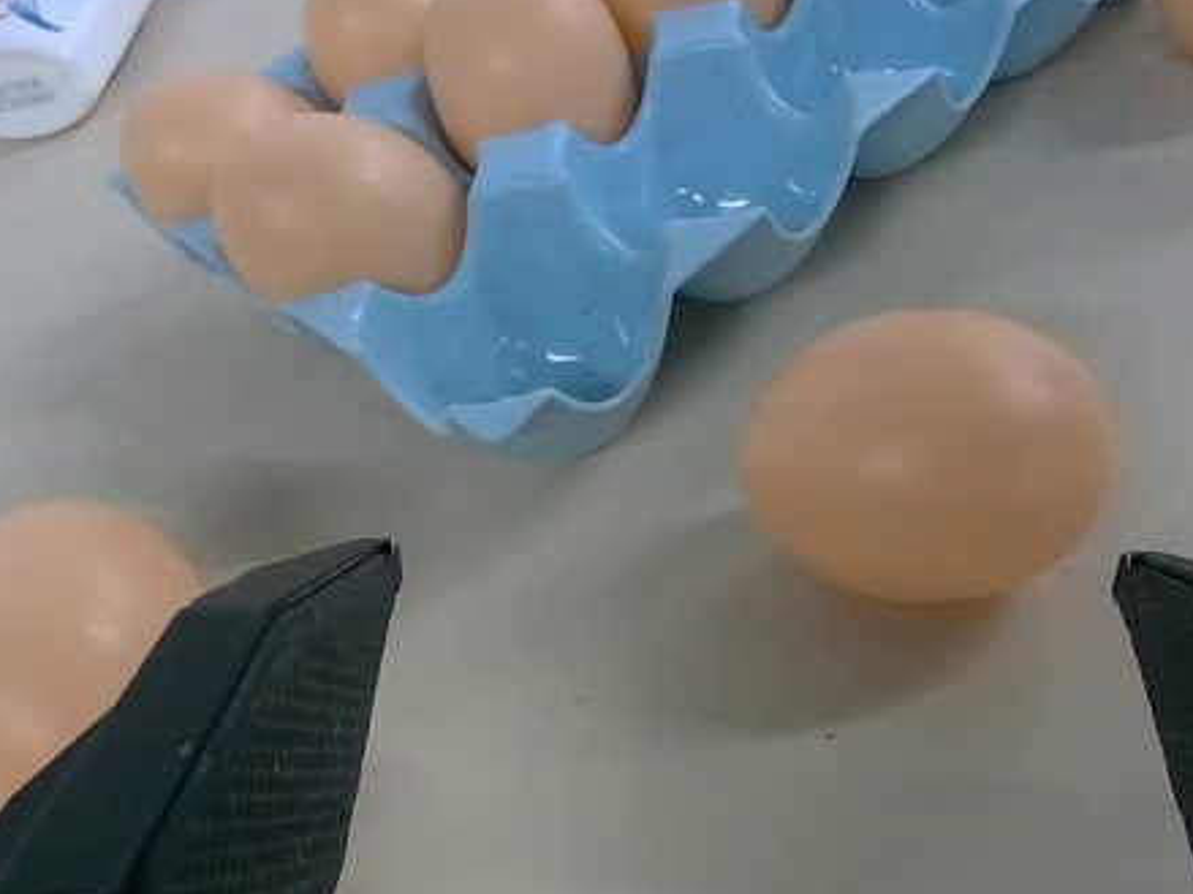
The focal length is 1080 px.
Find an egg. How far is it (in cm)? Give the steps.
Location: (525, 47)
Edges: (428, 63), (619, 37)
Span in the image = √((619 − 428)² + (63 − 37)²) = 193 px
Physical span ≈ 3.9 cm
Depth = focal length × physical span / span in the image = 1080 × 3.9 / 193 = 21.8 cm
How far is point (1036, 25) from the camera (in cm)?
22.9
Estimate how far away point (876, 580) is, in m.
0.149
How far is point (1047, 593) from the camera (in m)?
0.153
